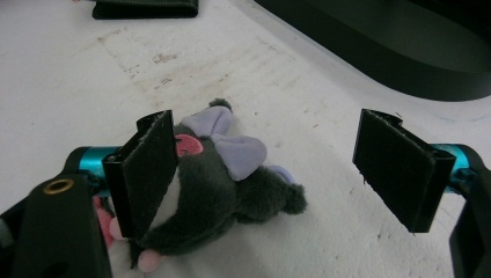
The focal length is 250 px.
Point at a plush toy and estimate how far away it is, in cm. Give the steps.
Position in the image: (226, 190)
Edge pixels: (178, 124), (221, 234)
Apparent size = √((221 - 178)² + (234 - 124)²) = 118 px
True size ≈ 5.8 cm
Distance from the camera = focal length · true size / apparent size = 250 · 5.8 / 118 = 12.3 cm
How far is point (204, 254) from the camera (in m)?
0.14
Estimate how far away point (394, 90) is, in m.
0.20
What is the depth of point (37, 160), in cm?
17.0
